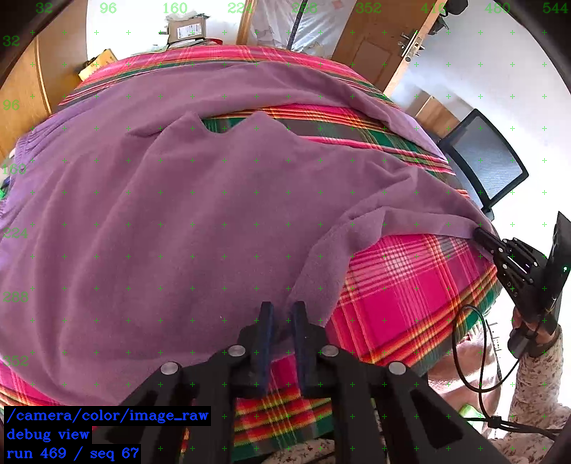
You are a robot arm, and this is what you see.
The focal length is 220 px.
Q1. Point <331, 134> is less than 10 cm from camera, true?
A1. no

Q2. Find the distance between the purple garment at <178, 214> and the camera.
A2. roughly 13.5 cm

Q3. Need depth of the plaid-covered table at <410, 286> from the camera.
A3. roughly 16.2 cm

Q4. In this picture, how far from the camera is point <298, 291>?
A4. roughly 13.0 cm

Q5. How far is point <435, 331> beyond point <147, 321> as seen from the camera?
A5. roughly 4.7 cm

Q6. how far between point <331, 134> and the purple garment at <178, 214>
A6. roughly 19.4 cm

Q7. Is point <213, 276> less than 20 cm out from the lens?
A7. yes

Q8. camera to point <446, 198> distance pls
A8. roughly 21.0 cm

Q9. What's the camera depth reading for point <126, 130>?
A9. roughly 15.3 cm

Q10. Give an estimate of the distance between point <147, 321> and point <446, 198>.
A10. roughly 31.7 cm

